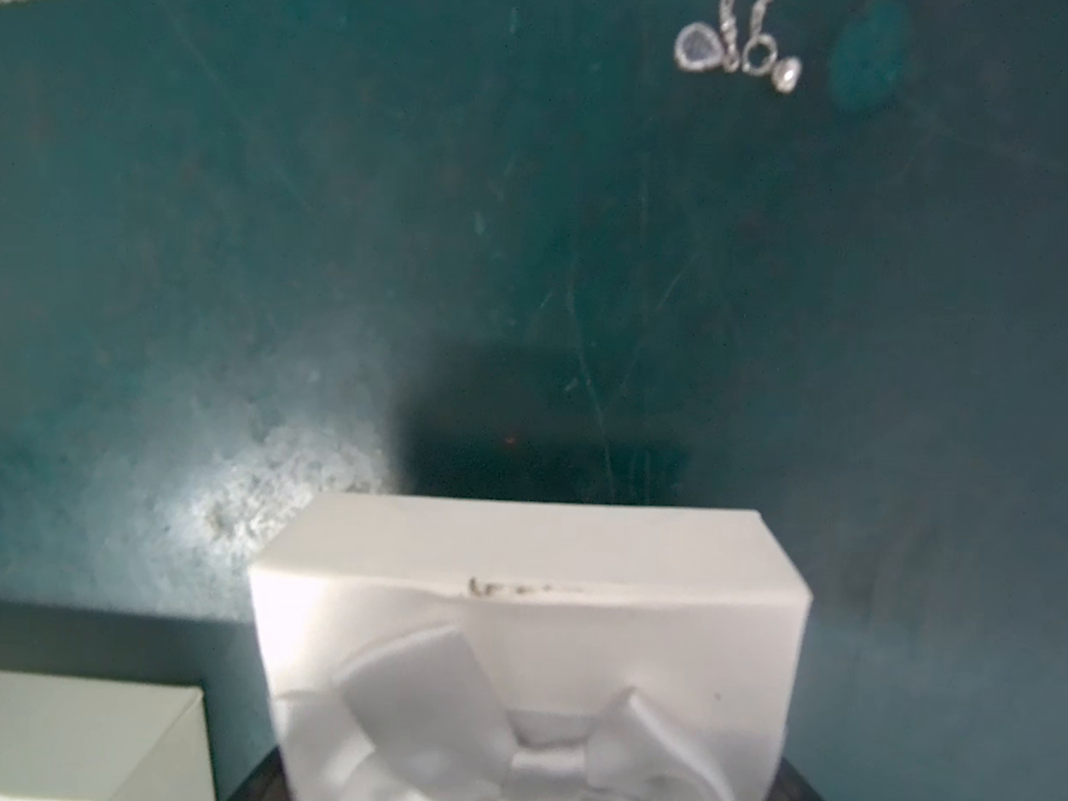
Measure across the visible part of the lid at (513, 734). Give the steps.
True size ≈ 6.7 cm
Opposite edges: (275, 734), (785, 734)
Size in pixels = 785 - 275 = 510 px
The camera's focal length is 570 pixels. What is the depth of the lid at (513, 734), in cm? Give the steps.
Distance from the camera = focal length * true size / size in pixels = 570 * 6.7 / 510 = 7.5 cm
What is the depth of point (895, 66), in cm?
9.1
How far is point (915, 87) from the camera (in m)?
0.092
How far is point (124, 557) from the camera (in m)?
0.127
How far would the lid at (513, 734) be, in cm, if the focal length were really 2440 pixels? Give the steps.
Distance from the camera = focal length * true size / size in pixels = 2440 * 6.7 / 510 = 32.1 cm
